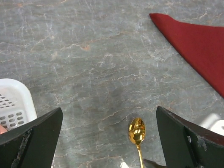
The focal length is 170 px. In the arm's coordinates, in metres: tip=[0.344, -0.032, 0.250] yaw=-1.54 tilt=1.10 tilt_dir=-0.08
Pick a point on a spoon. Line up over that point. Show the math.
Spoon: at (136, 130)
Where the gripper would land: (88, 120)
Error right in the picture: about 0.104 m
Error up in the picture: about -0.024 m
Picture right, in the arm's axes = (cos(yaw), sin(yaw)) = (cos(-1.54), sin(-1.54)) = (0.031, -1.000)
Picture up, in the arm's axes = (-sin(yaw), cos(yaw)) = (1.000, 0.031)
Move = error right * picture right + error up * picture up = 0.104 * (0.031, -1.000) + (-0.024) * (1.000, 0.031) = (-0.021, -0.105) m
New position = tip + move = (0.344, -0.032) + (-0.021, -0.105) = (0.323, -0.137) m
Distance to move = sqrt((-0.021)^2 + (-0.105)^2) = 0.107 m
Lined up before the move (within 0.02 m)? 0.107 >= 0.02, so no
